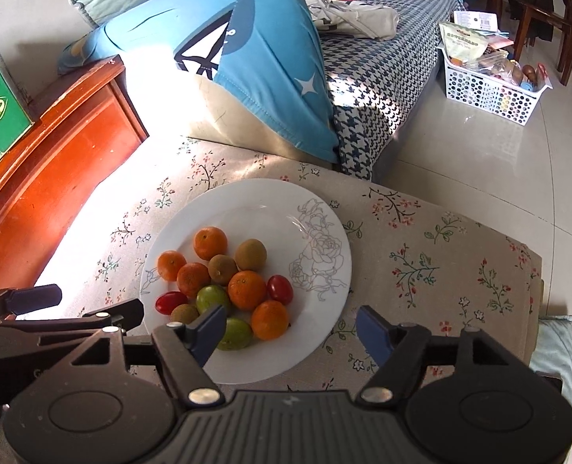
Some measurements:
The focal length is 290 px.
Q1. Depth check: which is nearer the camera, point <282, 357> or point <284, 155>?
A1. In the depth comparison of point <282, 357> and point <284, 155>, the closer one is point <282, 357>.

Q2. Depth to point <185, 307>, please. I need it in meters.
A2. Along the camera's viewing axis, point <185, 307> is 0.229 m out.

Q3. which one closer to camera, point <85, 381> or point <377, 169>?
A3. Between point <85, 381> and point <377, 169>, the one more in the foreground is point <85, 381>.

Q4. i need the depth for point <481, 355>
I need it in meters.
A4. The camera is separated from point <481, 355> by 0.069 m.

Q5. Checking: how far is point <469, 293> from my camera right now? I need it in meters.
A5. Point <469, 293> is at a depth of 0.212 m.

